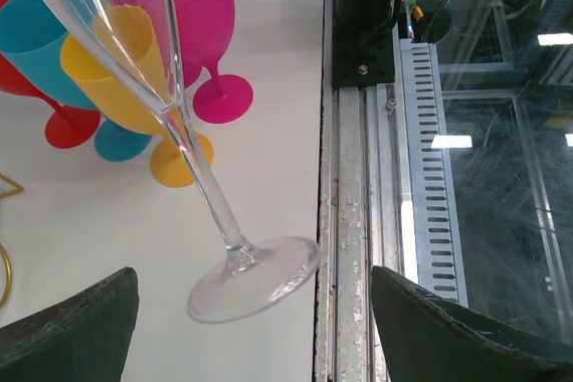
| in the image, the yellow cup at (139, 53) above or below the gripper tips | above |
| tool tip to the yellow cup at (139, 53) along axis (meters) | 0.059 |
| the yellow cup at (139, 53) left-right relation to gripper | left |
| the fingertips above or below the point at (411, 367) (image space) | above |
